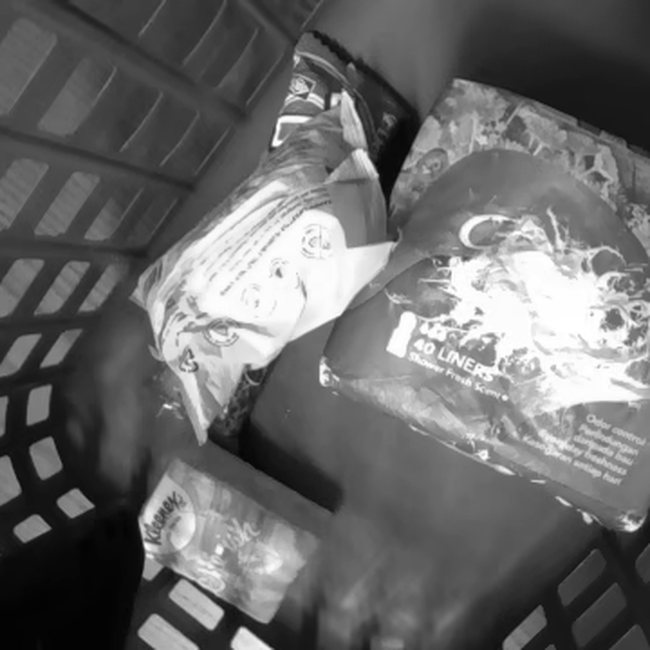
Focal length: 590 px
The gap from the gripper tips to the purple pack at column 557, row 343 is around 11.8 cm.
